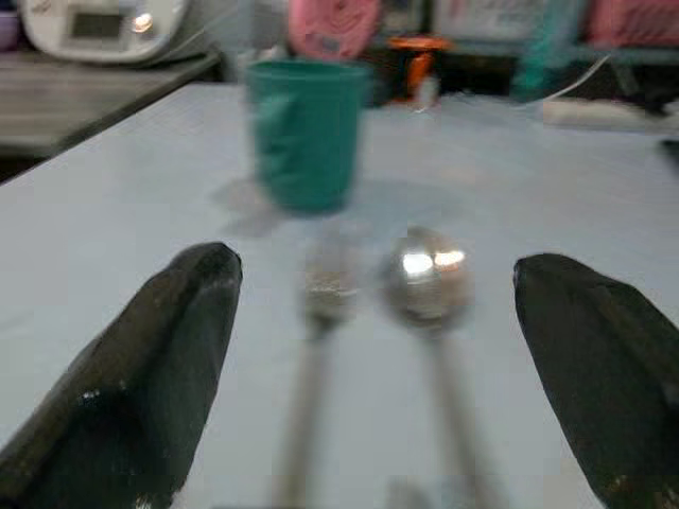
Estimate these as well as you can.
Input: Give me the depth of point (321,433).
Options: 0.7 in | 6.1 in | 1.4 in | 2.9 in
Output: 6.1 in
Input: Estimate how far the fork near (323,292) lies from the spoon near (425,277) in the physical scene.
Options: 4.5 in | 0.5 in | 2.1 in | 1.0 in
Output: 2.1 in
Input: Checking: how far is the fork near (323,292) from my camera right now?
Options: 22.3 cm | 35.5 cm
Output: 22.3 cm
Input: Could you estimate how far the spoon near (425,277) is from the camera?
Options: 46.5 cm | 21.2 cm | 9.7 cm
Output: 21.2 cm
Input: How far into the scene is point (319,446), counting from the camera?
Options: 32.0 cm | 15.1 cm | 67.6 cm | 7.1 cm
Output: 15.1 cm
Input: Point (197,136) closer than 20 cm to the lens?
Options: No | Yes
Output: No
